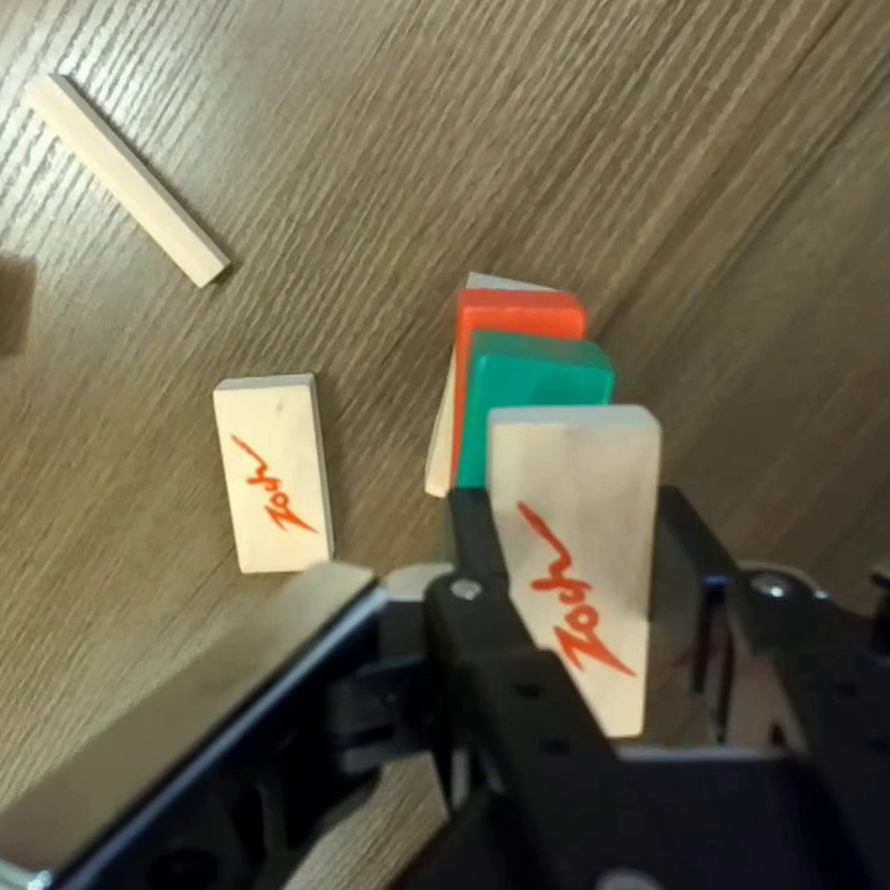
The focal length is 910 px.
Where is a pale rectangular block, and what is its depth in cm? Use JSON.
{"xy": [265, 406], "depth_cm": 26.4}
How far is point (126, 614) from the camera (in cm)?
30.5
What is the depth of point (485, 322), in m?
0.21
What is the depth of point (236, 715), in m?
0.10
